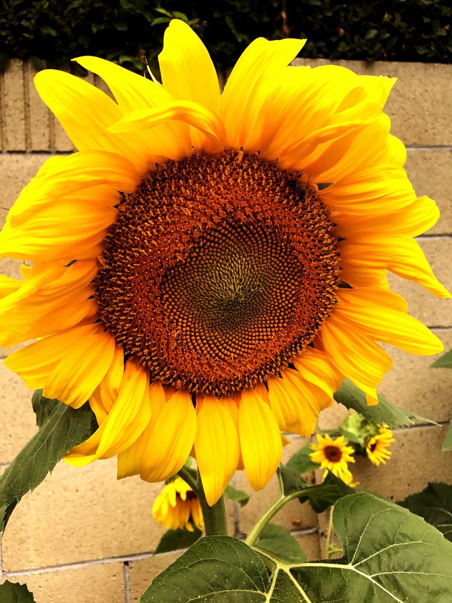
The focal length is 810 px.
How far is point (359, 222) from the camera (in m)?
0.552
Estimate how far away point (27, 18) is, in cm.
89.8
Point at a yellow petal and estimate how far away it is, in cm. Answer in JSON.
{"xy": [189, 70], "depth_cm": 49.7}
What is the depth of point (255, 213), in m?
0.549
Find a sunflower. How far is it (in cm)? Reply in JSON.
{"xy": [178, 507], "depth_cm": 81.7}
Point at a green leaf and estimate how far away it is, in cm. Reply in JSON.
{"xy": [378, 409], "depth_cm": 61.9}
